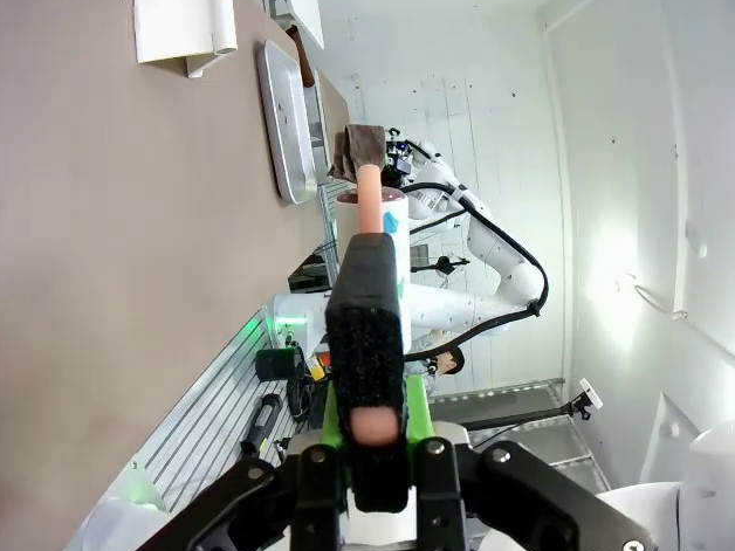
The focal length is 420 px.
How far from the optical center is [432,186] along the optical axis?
114.4cm

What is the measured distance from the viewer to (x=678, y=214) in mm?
1977

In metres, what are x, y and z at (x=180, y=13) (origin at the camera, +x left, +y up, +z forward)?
(0.204, 0.288, 0.370)

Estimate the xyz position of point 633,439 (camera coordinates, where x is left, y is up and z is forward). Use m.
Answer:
(-2.094, -1.266, 2.690)

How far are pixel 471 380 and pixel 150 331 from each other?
4.42m

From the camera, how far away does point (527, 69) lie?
3.47 meters

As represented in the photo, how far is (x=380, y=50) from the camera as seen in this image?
3.54 metres

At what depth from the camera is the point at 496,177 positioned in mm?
3798

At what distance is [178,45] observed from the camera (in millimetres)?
379

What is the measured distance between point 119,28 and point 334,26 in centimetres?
378.6

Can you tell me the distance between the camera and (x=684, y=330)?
2047 millimetres

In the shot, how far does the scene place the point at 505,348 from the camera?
429.1cm

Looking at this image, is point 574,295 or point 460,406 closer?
point 574,295

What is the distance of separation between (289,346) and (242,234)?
52.2 centimetres

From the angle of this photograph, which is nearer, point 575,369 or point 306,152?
point 306,152

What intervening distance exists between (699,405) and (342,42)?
4013 mm

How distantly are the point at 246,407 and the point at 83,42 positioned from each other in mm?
777

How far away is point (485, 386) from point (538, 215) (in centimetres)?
194.3

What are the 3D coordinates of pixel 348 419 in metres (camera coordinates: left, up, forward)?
(0.005, -0.037, 0.105)

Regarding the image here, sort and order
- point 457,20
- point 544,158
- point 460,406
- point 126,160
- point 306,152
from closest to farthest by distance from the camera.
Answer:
point 126,160
point 306,152
point 457,20
point 544,158
point 460,406

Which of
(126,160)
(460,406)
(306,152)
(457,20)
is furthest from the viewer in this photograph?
(460,406)

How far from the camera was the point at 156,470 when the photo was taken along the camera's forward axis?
0.50 m
